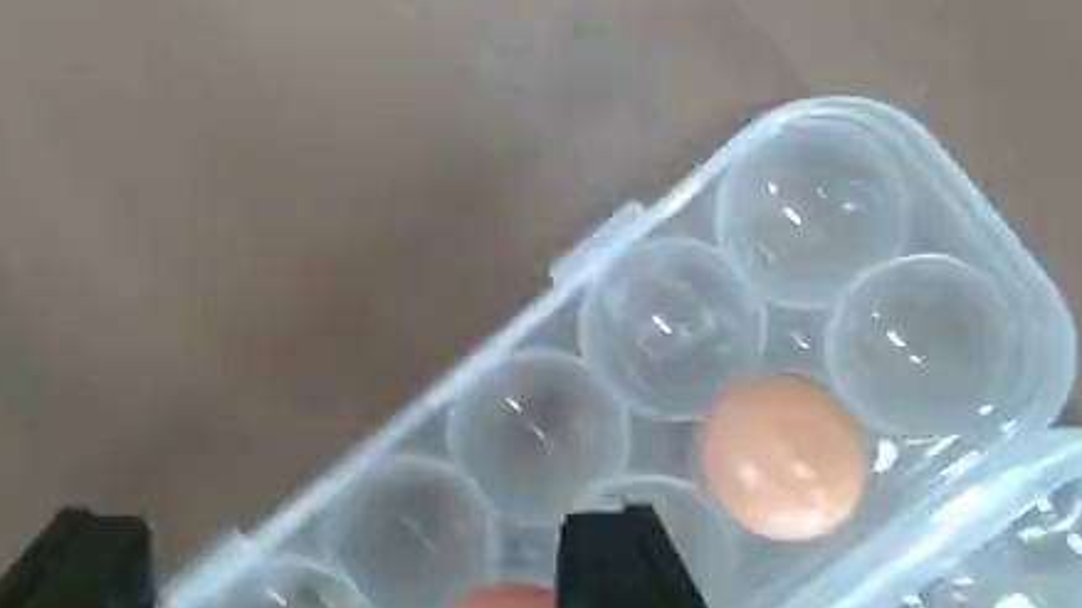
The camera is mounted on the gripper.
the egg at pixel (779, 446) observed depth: 24.2 cm
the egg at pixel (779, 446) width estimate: 4.1 cm
